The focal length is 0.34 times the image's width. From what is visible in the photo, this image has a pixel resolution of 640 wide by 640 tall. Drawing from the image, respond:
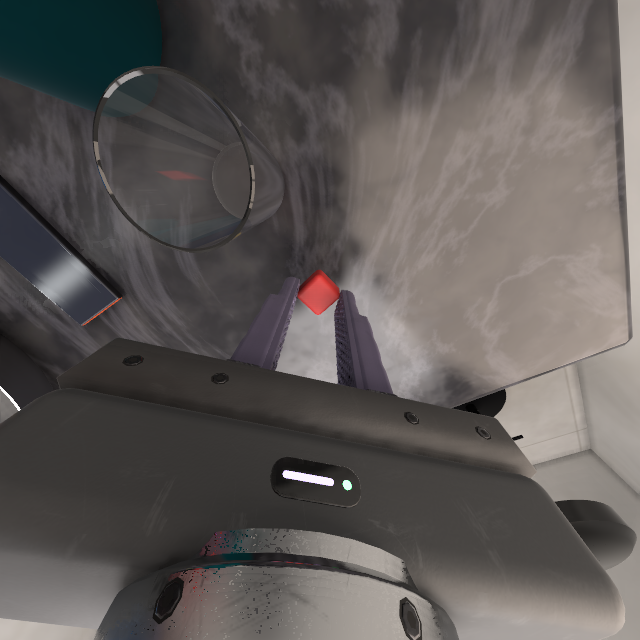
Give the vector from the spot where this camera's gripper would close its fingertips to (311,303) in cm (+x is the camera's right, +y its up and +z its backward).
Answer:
(-0.5, -0.6, 0.5)

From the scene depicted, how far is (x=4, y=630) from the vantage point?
2.15m

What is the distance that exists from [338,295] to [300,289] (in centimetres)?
3.2

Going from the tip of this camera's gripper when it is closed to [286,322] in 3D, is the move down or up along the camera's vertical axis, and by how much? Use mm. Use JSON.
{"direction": "down", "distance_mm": 21}

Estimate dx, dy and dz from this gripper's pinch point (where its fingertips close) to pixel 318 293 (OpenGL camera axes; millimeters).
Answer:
(1, 2, 9)

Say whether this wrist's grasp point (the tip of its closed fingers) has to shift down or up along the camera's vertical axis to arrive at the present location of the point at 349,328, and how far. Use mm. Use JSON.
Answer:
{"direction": "down", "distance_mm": 24}

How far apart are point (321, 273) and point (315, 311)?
0.03 metres

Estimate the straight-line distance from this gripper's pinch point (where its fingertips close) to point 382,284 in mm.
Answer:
71

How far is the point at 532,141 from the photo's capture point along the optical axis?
0.602 ft

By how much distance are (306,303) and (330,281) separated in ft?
0.09

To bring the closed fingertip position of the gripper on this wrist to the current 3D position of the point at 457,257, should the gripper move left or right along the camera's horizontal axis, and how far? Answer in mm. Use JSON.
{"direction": "right", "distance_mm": 128}

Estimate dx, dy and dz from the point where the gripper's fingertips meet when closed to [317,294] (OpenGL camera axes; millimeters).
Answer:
(0, 1, 8)

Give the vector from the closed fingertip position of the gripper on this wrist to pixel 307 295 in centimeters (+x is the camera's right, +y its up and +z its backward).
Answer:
(-0.8, 0.1, 0.8)

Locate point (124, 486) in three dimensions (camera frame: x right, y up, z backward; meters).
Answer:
(-0.034, -0.029, -0.042)

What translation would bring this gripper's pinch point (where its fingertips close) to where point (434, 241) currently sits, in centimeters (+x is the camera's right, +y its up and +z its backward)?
(10.4, 5.0, -1.0)

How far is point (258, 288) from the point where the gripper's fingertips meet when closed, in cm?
6.9

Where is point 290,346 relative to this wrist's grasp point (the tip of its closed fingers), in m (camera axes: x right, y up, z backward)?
(-0.031, -0.049, -0.064)

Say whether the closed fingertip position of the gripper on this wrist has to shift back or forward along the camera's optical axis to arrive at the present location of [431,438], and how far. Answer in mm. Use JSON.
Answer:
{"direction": "back", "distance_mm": 137}

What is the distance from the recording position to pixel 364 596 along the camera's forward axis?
0.106ft

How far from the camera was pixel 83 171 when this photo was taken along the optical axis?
0.654 ft
